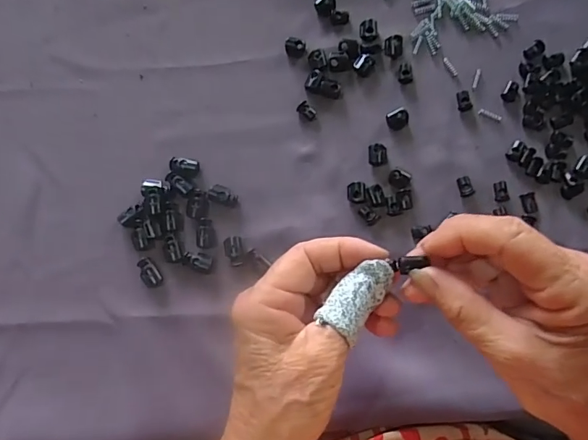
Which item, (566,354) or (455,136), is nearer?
(566,354)

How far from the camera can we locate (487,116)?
1.097 ft

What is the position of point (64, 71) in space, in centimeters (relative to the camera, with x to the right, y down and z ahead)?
(-17.3, -11.2, 34.7)

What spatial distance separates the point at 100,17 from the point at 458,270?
0.317 m

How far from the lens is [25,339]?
318 millimetres

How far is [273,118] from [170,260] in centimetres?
12.7

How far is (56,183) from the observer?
0.332 meters

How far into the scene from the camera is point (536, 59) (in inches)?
13.25

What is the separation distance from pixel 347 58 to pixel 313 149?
0.240 feet

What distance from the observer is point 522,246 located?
0.200 m

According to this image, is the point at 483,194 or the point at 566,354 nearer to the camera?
the point at 566,354

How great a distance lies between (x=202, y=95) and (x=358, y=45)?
0.400 ft

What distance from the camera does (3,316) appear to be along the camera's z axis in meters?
0.319

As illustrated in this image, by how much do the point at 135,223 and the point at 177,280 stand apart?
5.0 centimetres

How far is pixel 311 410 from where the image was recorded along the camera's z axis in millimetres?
216

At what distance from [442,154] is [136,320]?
247mm

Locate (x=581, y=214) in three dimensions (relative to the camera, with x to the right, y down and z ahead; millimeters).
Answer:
(201, -4, 322)

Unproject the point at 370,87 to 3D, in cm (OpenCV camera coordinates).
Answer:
(5.7, -9.8, 34.2)

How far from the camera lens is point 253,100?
13.50 inches

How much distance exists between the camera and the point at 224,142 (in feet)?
1.111
